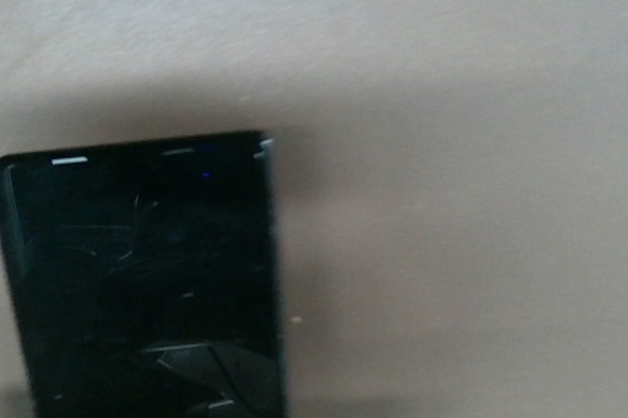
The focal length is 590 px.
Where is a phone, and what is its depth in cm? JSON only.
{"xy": [139, 245], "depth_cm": 13.9}
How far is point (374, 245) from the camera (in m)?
0.162
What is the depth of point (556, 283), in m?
0.167
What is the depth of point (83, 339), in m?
0.145
